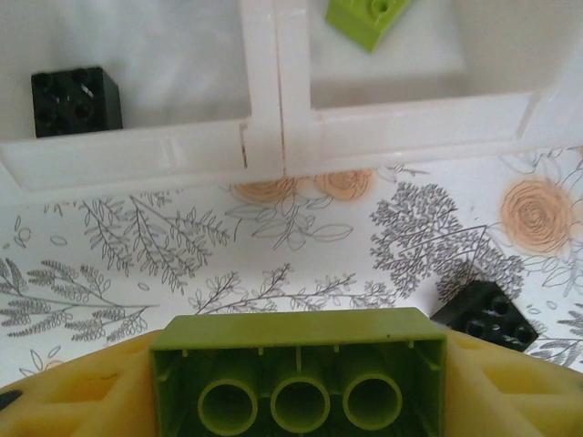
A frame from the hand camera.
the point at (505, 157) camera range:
192 millimetres
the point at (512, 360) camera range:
72 millimetres
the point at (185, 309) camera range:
171 millimetres
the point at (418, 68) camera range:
193 millimetres
